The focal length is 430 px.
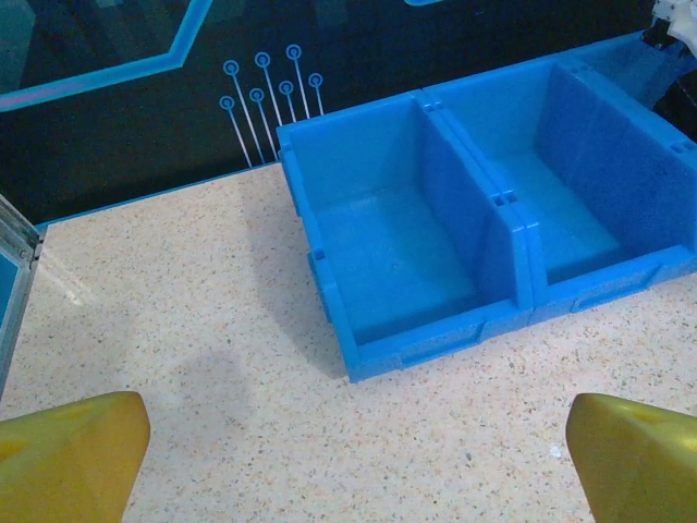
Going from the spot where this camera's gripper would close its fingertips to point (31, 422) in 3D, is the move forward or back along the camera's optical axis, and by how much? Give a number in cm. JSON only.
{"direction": "back", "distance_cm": 1.8}

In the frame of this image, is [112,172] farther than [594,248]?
Yes

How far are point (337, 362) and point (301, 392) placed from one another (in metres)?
0.041

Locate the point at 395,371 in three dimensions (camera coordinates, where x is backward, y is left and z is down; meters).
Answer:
(-0.367, -0.041, 0.095)

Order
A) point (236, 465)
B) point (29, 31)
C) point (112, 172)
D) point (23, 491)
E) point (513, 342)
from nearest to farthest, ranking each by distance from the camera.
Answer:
point (23, 491) < point (236, 465) < point (513, 342) < point (29, 31) < point (112, 172)

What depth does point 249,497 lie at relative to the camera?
0.319 m

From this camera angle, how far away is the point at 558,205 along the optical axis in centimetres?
45.5

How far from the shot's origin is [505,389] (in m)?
0.345

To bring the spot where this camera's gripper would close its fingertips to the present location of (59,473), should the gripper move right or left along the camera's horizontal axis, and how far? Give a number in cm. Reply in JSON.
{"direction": "left", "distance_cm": 4.8}

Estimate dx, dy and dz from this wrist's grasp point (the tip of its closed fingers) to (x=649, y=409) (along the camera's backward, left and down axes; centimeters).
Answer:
(1.3, -5.7, -0.6)

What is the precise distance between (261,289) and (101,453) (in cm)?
36.2

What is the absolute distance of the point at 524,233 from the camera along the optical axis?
0.305 meters

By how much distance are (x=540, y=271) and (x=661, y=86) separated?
0.332 m

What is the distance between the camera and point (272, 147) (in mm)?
570

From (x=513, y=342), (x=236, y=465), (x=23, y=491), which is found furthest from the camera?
(x=513, y=342)

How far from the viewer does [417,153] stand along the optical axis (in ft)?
1.520

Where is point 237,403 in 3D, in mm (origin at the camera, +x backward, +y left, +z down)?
(-366, 96, 123)

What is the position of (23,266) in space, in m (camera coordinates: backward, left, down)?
(-0.524, 0.407, 0.007)

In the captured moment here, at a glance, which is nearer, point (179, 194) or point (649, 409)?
point (649, 409)

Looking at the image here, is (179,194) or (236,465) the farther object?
(179,194)

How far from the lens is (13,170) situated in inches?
19.94

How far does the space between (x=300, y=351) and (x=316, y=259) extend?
0.383ft

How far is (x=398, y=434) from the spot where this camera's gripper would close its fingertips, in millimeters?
265

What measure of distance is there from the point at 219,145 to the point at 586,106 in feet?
1.388

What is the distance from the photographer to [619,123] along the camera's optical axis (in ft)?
1.235

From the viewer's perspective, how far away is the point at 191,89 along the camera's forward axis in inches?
19.23

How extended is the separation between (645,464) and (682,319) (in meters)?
0.379
